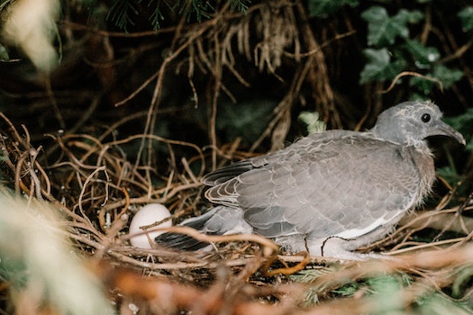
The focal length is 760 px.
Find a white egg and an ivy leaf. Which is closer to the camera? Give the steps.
White egg: at (148, 220), depth ≈ 67.0 cm
Ivy leaf: at (388, 25), depth ≈ 75.3 cm
Comparison: 67.0 < 75.3
Answer: white egg
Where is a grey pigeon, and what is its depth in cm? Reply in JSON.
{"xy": [326, 187], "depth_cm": 66.7}
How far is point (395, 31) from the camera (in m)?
0.754
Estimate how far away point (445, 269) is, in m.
0.617
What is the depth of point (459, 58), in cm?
80.8
